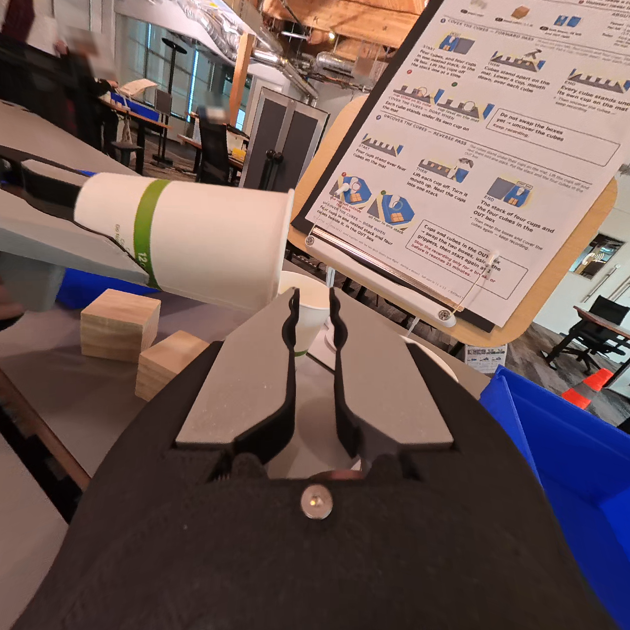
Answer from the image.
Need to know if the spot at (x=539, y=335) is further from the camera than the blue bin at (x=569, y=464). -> Yes.
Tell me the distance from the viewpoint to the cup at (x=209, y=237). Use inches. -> The camera is 5.5 inches from the cup at (x=209, y=237).
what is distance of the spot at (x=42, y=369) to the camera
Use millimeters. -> Depth: 239 millimeters.
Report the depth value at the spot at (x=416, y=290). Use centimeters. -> I'd estimate 32.3 centimeters.
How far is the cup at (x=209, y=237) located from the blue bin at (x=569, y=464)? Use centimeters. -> Around 50.6 centimeters.
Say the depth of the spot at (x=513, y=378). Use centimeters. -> I'd say 36.4 centimeters.
